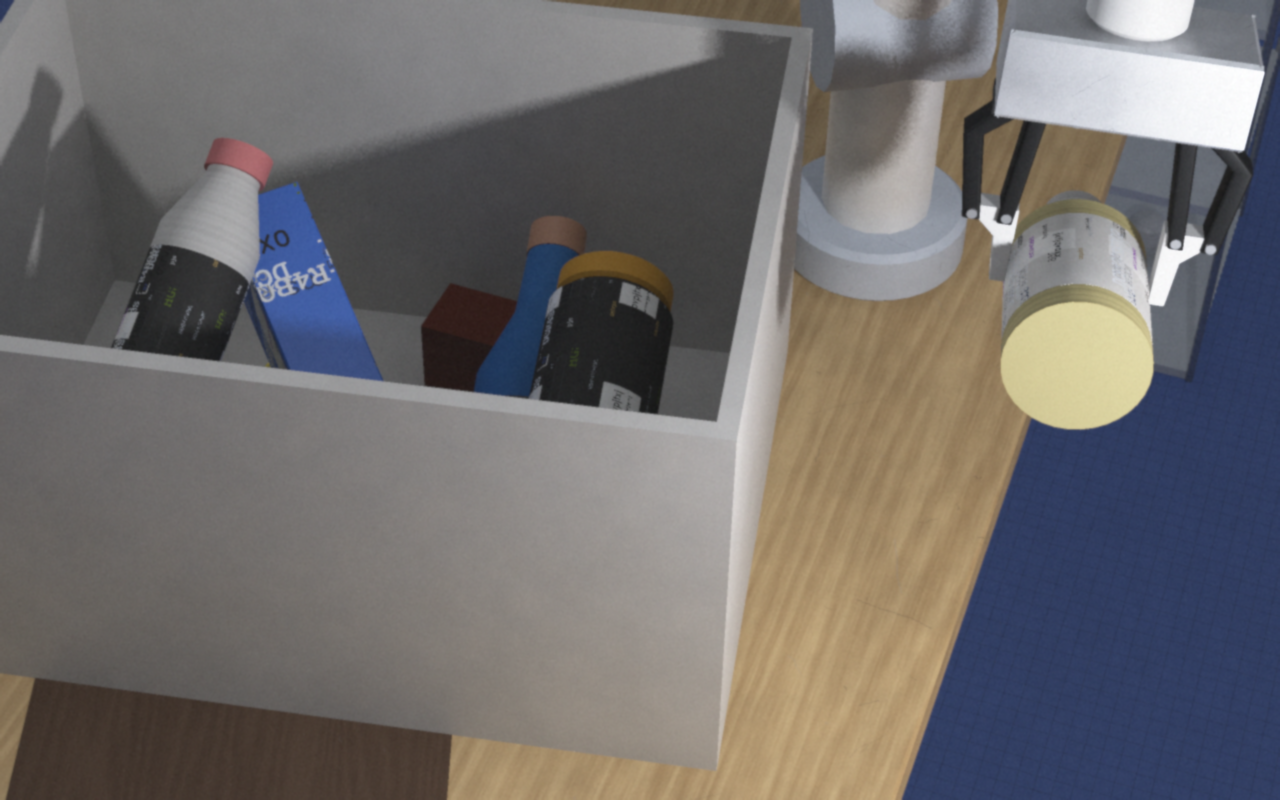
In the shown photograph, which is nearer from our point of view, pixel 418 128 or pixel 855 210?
pixel 418 128

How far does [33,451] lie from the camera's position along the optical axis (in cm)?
106.1

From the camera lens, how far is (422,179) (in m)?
1.298

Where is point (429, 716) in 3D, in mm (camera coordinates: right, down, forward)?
(-101, 151, 1145)

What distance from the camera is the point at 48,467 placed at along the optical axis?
106.6cm

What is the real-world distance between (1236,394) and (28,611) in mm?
1781

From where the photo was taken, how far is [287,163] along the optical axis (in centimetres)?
130.5

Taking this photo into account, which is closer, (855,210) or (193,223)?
(193,223)

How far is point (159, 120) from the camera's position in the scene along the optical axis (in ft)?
4.261

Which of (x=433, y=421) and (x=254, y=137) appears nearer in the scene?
(x=433, y=421)

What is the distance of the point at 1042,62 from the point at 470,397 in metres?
0.273

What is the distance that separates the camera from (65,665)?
3.816 ft

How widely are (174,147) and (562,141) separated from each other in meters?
0.218

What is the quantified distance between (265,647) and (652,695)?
0.605 feet

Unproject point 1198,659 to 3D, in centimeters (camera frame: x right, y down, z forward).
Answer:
(55.1, 25.6, 236.4)

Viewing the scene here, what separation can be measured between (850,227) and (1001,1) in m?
0.312

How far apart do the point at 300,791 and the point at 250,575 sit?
11.0cm

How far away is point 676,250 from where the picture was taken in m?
1.304

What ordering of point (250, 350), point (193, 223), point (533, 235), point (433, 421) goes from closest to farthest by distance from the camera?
1. point (433, 421)
2. point (193, 223)
3. point (533, 235)
4. point (250, 350)

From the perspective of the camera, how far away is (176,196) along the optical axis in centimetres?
133.4

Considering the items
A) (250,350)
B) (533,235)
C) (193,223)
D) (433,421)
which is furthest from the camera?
(250,350)

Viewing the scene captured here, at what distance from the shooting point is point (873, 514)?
4.146ft

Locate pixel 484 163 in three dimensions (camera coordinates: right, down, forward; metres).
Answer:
(-0.083, -0.127, 1.284)
